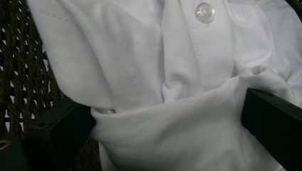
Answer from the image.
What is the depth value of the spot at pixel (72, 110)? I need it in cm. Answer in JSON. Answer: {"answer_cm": 6.7}
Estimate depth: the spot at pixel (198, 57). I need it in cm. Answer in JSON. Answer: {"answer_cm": 7.5}
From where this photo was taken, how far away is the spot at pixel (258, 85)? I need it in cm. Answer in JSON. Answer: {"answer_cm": 8.0}
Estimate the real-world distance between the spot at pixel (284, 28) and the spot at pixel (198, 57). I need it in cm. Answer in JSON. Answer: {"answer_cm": 11.3}
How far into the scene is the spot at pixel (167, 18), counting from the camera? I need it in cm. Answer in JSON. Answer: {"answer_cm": 6.7}
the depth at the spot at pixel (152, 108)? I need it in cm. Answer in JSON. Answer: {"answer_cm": 6.8}
